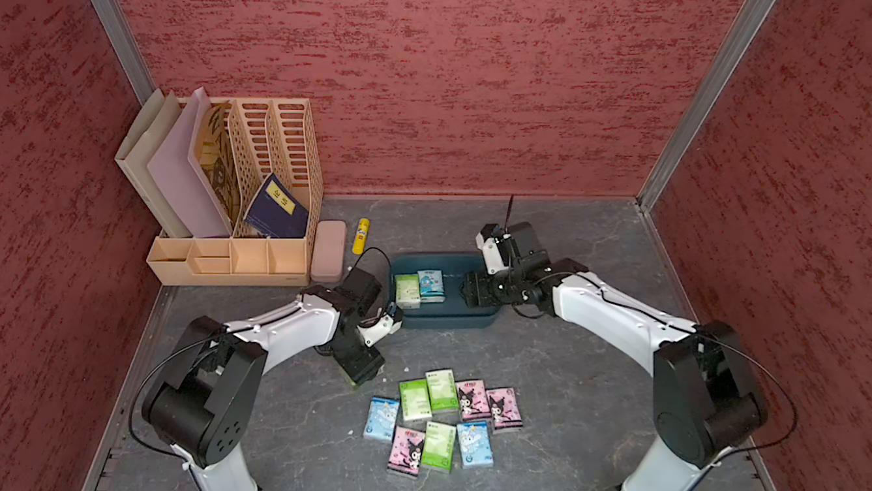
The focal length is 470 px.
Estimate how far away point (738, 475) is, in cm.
82.6
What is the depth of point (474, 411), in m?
0.858
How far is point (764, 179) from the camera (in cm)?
88.2
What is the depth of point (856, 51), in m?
0.703
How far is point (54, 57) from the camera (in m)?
0.767
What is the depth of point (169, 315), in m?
1.029
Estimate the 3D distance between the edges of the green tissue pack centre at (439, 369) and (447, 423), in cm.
9.7
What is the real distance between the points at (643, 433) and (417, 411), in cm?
41.5
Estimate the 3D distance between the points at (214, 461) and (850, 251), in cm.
92.1
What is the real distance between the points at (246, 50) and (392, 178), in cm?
45.6
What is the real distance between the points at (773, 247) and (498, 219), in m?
0.554
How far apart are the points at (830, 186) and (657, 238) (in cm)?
49.2
